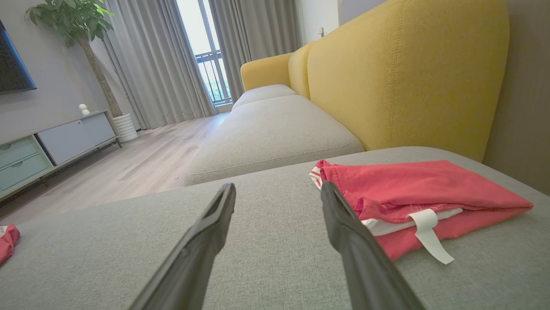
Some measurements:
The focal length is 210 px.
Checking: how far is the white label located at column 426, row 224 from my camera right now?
Around 206 mm.

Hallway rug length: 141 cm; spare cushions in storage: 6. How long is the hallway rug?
The hallway rug is 141 cm long.

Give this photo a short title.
Folded Garment on a Sofa

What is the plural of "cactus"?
The plural of "cactus" is "cacti" or "cactuses".

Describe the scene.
A two-fingered gripper reaches over a grey sofa with a yellow backrest, where a folded red garment with a white tag lies on the right. Another bit of red fabric shows at the left edge. Behind are a low cabinet, a tall potted plant and grey curtains beside a window.

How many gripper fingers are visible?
Two

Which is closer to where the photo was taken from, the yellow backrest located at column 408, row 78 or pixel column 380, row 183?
Looks like pixel column 380, row 183.

